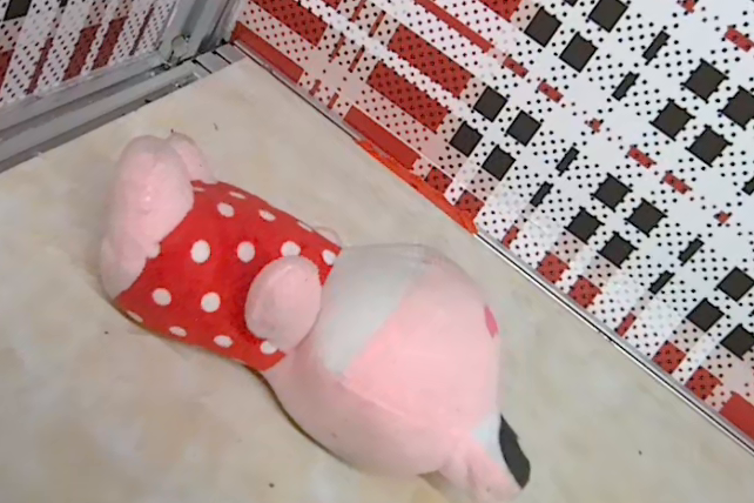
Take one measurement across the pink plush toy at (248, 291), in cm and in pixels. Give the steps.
Actual span ~ 17.2 cm
Endpoints: (106, 226), (498, 406)
Span in the image = sqrt((498 - 106)**2 + (406 - 226)**2) = 431 px
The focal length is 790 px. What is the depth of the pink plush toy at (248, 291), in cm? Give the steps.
Distance = focal length * actual span / span in the image = 790 * 17.2 / 431 = 31.5 cm
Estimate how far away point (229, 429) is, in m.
0.34
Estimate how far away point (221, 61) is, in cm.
61.3
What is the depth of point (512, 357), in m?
0.49
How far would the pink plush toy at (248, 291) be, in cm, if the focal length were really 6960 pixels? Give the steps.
Distance = focal length * actual span / span in the image = 6960 * 17.2 / 431 = 277.8 cm
